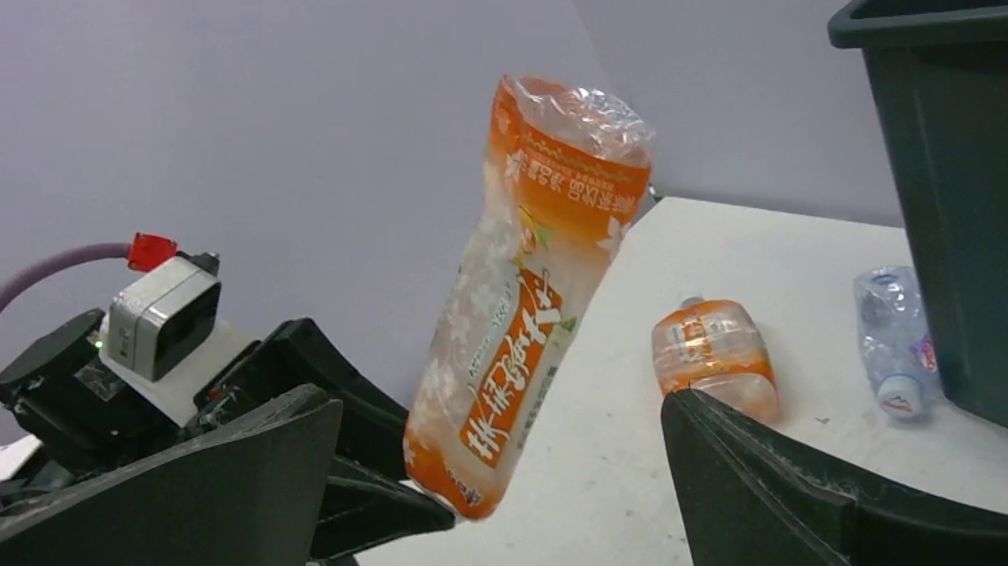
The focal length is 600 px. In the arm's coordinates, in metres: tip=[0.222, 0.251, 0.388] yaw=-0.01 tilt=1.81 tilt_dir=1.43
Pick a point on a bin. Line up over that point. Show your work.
Bin: pixel (979, 59)
Going straight down, the gripper lands: below the image
Gap right in the image: about 0.226 m
Gap up in the image: about 0.195 m
Image right, in the arm's axes = (cos(yaw), sin(yaw)) = (cos(-0.01), sin(-0.01)) = (1.000, -0.010)
Image up, in the arm's axes = (-sin(yaw), cos(yaw)) = (0.010, 1.000)
Move = gap right * image right + gap up * image up = 0.226 * (1.000, -0.010) + 0.195 * (0.010, 1.000) = (0.228, 0.193) m
Target = tip + move = (0.222, 0.251) + (0.228, 0.193) = (0.450, 0.444) m
Length of the move = sqrt(0.228^2 + 0.193^2) = 0.299 m
Lined up before moving (within 0.02 m)? 0.299 >= 0.02, so no
